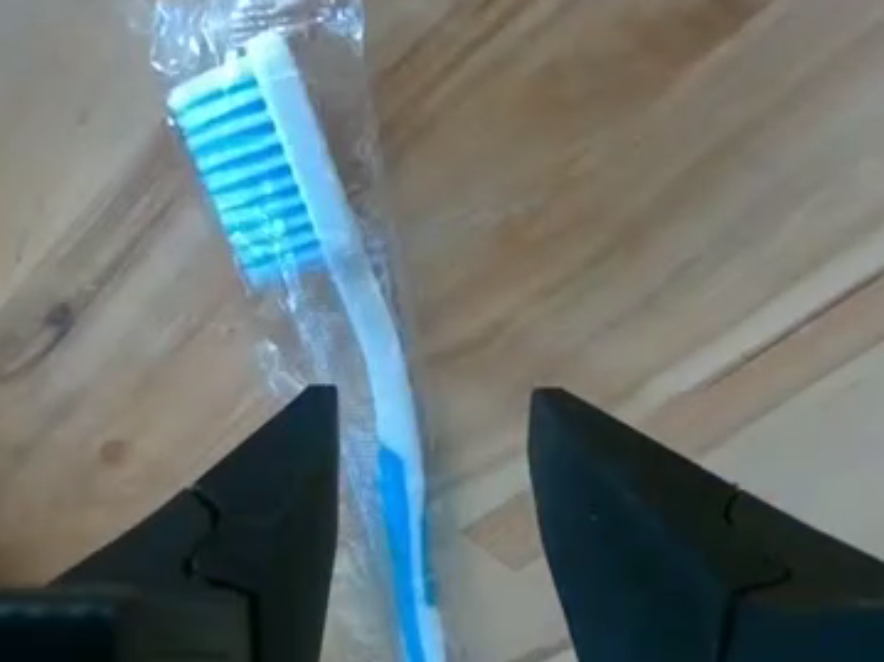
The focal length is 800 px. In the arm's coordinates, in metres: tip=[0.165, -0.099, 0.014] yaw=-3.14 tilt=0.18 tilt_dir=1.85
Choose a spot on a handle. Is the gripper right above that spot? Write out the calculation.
Handle: pixel (397, 518)
Going straight down, the gripper lands at: (415, 376)
Error right in the image ≈ -0.002 m
Error up in the image ≈ -0.030 m
Image right, in the arm's axes = (cos(yaw), sin(yaw)) = (cos(-3.14), sin(-3.14)) = (-1.000, -0.002)
Image up, in the arm's axes = (-sin(yaw), cos(yaw)) = (0.002, -1.000)
Move = error right × image right + error up × image up = -0.002 × (-1.000, -0.002) + (-0.030) × (0.002, -1.000) = (0.002, 0.030) m
Target = tip + move = (0.165, -0.099) + (0.002, 0.030) = (0.167, -0.069) m
Length of the move = √(0.002² + 0.030²) = 0.030 m
Lined up (within 0.02 m)? 0.030 ≥ 0.02, so no
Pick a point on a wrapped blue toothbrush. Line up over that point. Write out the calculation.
Wrapped blue toothbrush: pixel (296, 262)
Going straight down, the gripper lands at: (415, 376)
Error right in the image ≈ -0.017 m
Error up in the image ≈ 0.020 m
Image right, in the arm's axes = (cos(yaw), sin(yaw)) = (cos(-3.14), sin(-3.14)) = (-1.000, -0.002)
Image up, in the arm's axes = (-sin(yaw), cos(yaw)) = (0.002, -1.000)
Move = error right × image right + error up × image up = -0.017 × (-1.000, -0.002) + 0.020 × (0.002, -1.000) = (0.017, -0.020) m
Target = tip + move = (0.165, -0.099) + (0.017, -0.020) = (0.182, -0.119) m
Length of the move = √(0.017² + (-0.020)²) = 0.026 m
Already lined up (within 0.02 m)? 0.026 ≥ 0.02, so no
